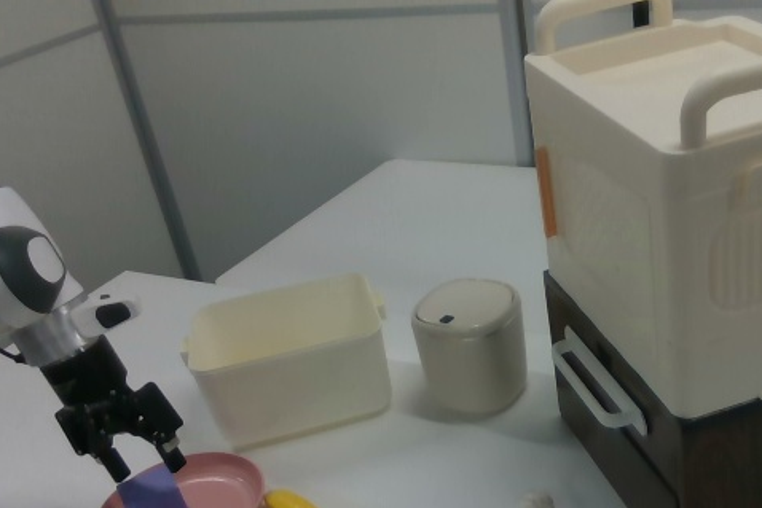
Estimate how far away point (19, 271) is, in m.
0.895
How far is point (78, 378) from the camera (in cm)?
102.3
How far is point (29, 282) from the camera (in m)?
0.902
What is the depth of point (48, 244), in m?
0.962
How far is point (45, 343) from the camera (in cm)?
99.8
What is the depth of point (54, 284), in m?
0.932
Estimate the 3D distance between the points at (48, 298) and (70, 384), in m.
0.128
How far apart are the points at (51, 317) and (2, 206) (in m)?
0.118
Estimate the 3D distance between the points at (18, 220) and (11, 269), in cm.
9.9
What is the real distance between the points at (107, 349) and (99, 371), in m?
0.028
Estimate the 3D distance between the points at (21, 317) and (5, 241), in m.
0.072
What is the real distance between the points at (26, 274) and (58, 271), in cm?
5.2
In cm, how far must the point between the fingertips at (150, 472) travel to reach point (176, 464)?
5.4
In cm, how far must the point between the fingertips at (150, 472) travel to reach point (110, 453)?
5.5
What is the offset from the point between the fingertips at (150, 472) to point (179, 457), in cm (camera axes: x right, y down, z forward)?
4.3, -1.9, -3.0
